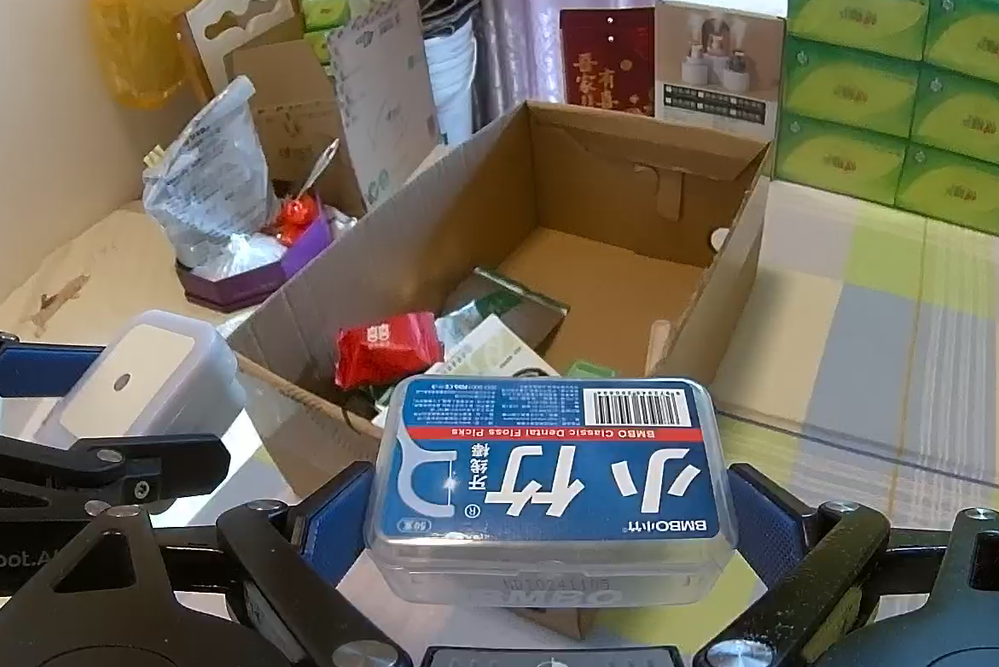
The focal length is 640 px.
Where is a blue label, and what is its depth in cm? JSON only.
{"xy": [489, 459], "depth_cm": 13.0}
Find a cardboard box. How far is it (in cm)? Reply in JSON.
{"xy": [721, 38], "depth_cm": 55.4}
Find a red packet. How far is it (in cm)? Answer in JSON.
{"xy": [606, 46], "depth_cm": 61.0}
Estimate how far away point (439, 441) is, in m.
0.13
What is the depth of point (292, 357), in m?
0.35
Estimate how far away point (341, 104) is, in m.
1.09
